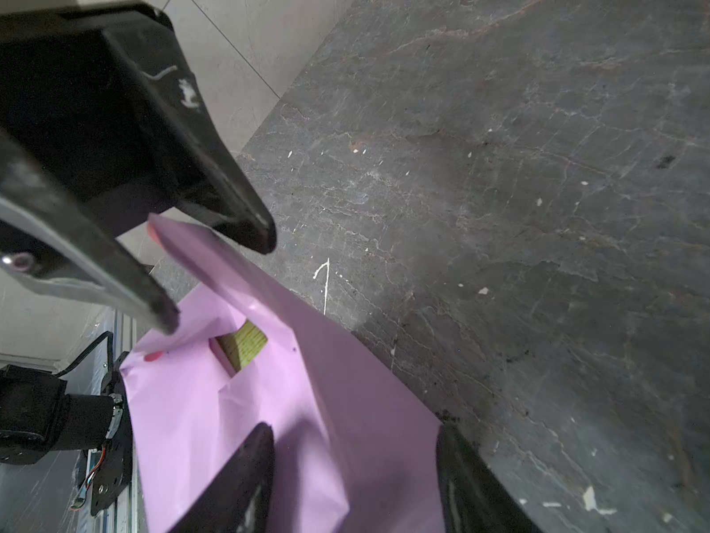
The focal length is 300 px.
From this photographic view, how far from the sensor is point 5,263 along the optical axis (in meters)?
0.096

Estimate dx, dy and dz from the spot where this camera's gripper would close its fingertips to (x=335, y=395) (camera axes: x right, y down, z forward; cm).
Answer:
(-0.6, -1.5, -0.6)

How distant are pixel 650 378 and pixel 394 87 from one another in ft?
1.089

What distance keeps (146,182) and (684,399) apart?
0.261m

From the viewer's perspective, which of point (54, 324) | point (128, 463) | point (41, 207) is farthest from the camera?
point (54, 324)

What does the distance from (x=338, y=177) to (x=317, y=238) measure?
2.88 inches

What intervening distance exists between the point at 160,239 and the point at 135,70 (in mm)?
54

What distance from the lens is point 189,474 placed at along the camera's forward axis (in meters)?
0.105

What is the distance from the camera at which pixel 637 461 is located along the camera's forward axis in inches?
5.42

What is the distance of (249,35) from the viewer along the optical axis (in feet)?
1.709

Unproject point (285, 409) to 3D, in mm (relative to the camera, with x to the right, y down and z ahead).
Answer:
(-20, 39, 87)

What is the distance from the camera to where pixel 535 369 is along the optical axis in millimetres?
173

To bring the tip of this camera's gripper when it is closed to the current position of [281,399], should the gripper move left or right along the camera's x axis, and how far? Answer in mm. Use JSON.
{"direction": "left", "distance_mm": 22}

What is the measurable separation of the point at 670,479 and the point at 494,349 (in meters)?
0.086

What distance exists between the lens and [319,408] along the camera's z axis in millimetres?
82

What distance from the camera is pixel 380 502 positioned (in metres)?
0.087

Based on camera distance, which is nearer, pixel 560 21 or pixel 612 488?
pixel 612 488

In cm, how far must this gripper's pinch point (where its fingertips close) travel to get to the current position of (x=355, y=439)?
0.8

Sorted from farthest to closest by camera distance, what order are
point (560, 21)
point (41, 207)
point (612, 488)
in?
1. point (560, 21)
2. point (612, 488)
3. point (41, 207)

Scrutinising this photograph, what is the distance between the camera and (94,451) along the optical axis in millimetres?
411

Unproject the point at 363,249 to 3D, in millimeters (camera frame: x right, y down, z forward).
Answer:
(8, -15, 282)

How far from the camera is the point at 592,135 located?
20.1 centimetres

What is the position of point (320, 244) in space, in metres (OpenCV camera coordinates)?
(-0.037, -0.022, 0.320)

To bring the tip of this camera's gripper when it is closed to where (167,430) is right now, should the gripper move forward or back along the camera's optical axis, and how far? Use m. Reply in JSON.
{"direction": "forward", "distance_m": 0.024}

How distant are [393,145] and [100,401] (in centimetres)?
49.3

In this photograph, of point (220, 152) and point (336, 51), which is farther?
point (336, 51)
